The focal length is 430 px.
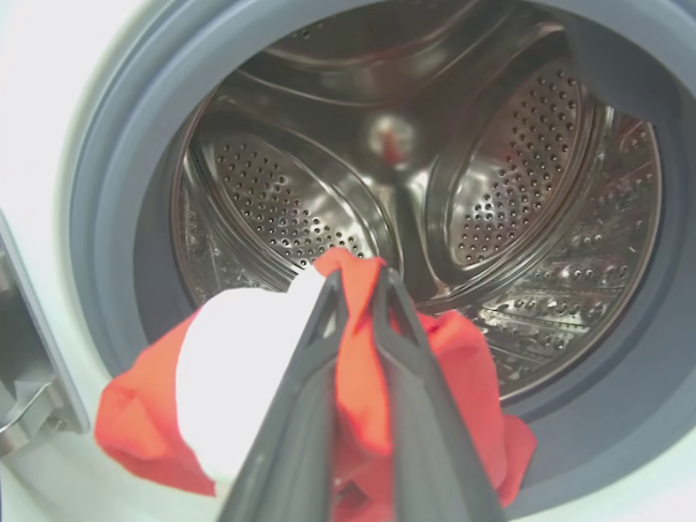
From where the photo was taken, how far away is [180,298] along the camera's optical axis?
0.286 metres

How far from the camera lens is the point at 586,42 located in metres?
0.179

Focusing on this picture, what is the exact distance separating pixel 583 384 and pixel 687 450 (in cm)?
6.9

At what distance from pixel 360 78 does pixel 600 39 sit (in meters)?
0.359

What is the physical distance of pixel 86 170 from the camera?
180 mm

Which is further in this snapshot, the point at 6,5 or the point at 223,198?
the point at 223,198

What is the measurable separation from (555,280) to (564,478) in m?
0.330

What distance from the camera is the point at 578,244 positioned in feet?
1.739

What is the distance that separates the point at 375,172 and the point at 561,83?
9.81 inches

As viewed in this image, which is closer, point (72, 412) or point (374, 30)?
point (72, 412)

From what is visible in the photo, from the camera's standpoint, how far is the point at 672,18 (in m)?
0.135

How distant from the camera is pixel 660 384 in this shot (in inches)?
9.21

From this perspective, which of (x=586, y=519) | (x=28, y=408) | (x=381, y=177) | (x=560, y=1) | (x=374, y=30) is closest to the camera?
(x=560, y=1)

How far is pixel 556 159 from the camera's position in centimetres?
55.3

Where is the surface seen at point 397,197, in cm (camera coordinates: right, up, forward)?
(6.5, 8.5, 57.6)

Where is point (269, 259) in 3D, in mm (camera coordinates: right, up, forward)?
(-113, 3, 643)

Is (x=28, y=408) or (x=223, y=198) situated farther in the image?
(x=223, y=198)

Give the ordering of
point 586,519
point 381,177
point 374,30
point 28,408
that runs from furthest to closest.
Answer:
point 381,177 > point 374,30 > point 586,519 > point 28,408

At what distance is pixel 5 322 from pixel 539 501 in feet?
1.041

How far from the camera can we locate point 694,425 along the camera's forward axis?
0.229 meters

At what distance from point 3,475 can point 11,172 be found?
0.599 feet

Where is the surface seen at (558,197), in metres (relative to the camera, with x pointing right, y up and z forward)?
(0.283, 0.085, 0.568)

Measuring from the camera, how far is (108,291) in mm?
210
